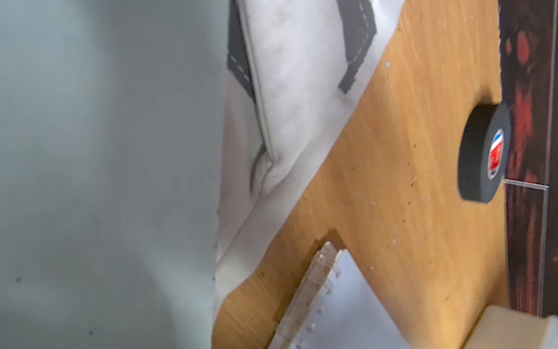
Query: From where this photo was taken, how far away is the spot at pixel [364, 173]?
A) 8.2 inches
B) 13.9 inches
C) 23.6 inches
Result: A
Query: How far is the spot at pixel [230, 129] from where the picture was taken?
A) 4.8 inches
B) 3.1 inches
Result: A
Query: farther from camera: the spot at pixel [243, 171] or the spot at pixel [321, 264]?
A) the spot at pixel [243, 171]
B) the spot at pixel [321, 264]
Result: B
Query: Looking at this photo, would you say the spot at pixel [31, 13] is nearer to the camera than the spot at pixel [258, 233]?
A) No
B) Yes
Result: B
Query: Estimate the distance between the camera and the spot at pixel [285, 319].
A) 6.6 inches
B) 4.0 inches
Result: A
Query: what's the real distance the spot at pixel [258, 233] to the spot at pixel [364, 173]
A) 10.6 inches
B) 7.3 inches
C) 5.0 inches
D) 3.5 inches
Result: D
